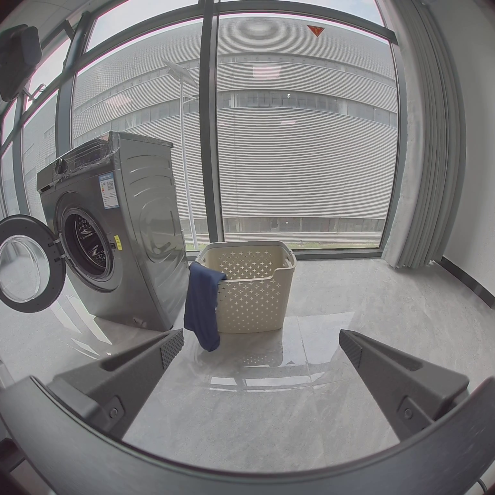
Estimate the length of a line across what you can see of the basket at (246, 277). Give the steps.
Physical size ≈ 41.2 cm
Edge pixels: (246, 241), (247, 332)
Size in pixels = √((247 − 246)² + (332 − 241)²) = 91 px
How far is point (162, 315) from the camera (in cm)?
63.5
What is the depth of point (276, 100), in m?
0.898
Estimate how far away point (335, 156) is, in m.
1.059
